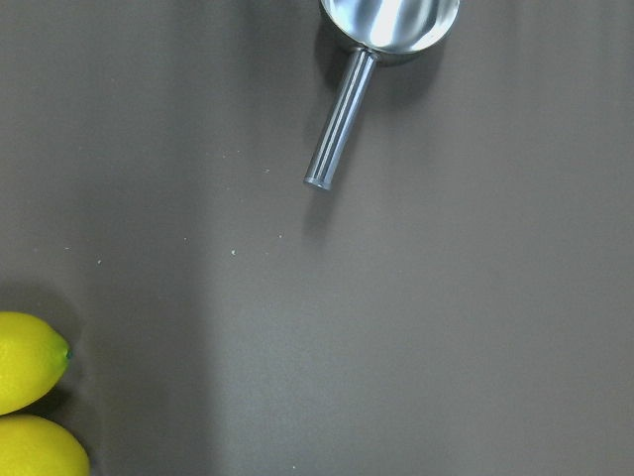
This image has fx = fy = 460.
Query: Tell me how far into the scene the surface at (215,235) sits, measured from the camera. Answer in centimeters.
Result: 34.5 cm, roughly.
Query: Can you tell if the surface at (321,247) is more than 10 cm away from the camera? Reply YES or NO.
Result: YES
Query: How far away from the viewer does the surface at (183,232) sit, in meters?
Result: Depth: 0.343 m.
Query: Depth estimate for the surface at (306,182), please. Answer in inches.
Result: The camera is 11.6 in from the surface at (306,182).
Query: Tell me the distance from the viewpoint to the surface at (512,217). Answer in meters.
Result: Somewhere near 0.362 m.
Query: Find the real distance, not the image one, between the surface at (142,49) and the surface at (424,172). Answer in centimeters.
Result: 22.7 cm
